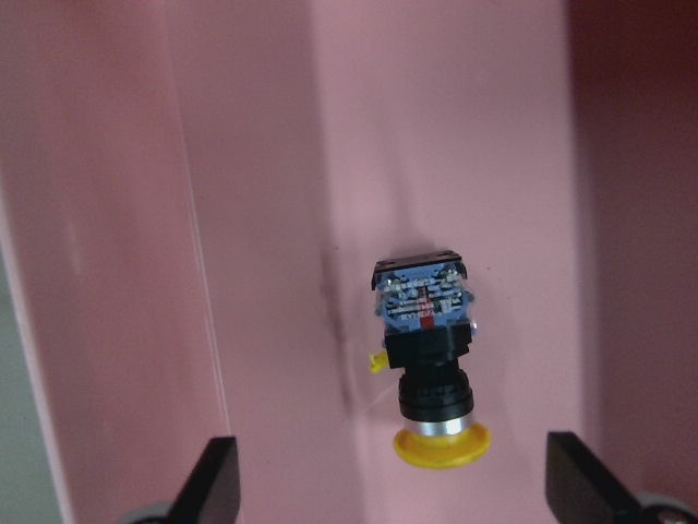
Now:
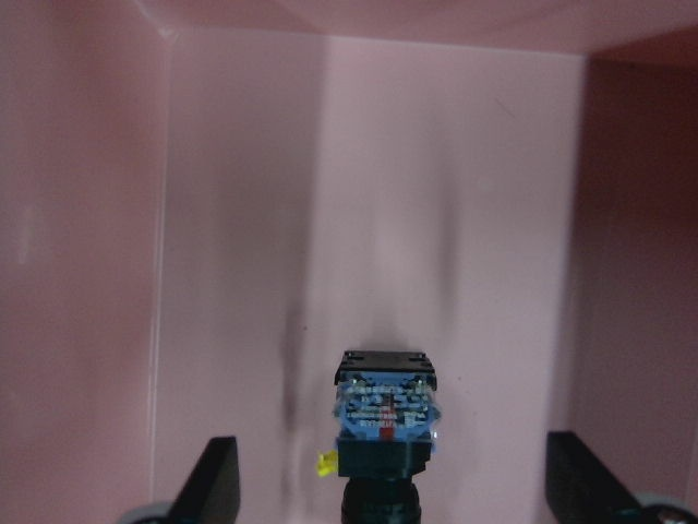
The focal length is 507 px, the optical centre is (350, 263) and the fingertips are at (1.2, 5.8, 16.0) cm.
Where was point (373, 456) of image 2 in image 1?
[418, 345]
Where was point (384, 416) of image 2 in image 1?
[422, 307]
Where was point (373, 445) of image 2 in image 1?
[417, 335]
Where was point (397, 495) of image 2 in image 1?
[447, 376]
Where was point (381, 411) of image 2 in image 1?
[418, 303]
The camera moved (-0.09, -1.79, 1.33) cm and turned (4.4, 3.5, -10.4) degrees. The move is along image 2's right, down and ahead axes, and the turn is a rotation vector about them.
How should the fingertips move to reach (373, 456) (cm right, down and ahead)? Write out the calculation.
Same point in image 1: (418, 345)
Lens distortion: small
Without the rotation = (418, 345) rotated by (-4.4, -3.5, 10.4) degrees = (368, 393)
Shift in y = 393 - 456 = -63 px
Pixels from centre = 393 - 263 = 130 px
Depth = (focal length * move down - pixels from centre * move ahead) / shift = (507 * (-1.79) - 130 * 1.33) / (-63) = (-907.53 - 172.9) / (-63) = -1080.43 / (-63) = 17.1 cm
Right of the camera = (x - centre x) * depth / focal length = (373 - 350) * 17.1 / 507 = 0.8 cm
Down from the camera = (y - centre y) * depth / focal length = (456 - 263) * 17.1 / 507 = 6.5 cm
Offset = (right, down, depth) - fingertips = (0.8, 6.5, 17.1) - (1.2, 5.8, 16.0) = (-0.4, 0.7, 1.1) cm
If I closed now, would that point be between the fingertips? maybe
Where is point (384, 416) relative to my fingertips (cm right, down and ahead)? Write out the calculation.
Same point in image 1: (422, 307)
Lens distortion: small
Without the rotation = (422, 307) rotated by (-4.4, -3.5, 10.4) degrees = (379, 356)
Shift in y = 356 - 416 = -60 px
Pixels from centre = 356 - 263 = 93 px
Depth = (focal length * move down - pixels from centre * move ahead) / shift = (507 * (-1.79) - 93 * 1.33) / (-60) = (-907.53 - 123.69) / (-60) = -1031.22 / (-60) = 17.2 cm
Right of the camera = (x - centre x) * depth / focal length = (384 - 350) * 17.2 / 507 = 1.2 cm
Down from the camera = (y - centre y) * depth / focal length = (416 - 263) * 17.2 / 507 = 5.2 cm
Offset = (right, down, depth) - fingertips = (1.2, 5.2, 17.2) - (1.2, 5.8, 16.0) = (0.0, -0.6, 1.2) cm
If I closed now, would that point be between the fingertips? maybe
